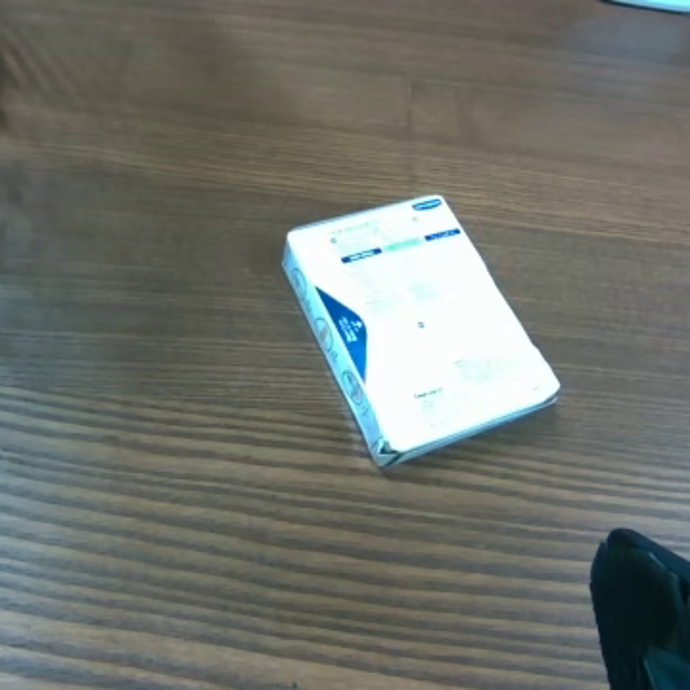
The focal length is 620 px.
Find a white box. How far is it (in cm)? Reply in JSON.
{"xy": [439, 367], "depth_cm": 24.9}
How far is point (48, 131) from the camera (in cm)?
31.9
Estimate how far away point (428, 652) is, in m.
0.221
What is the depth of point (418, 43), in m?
0.384
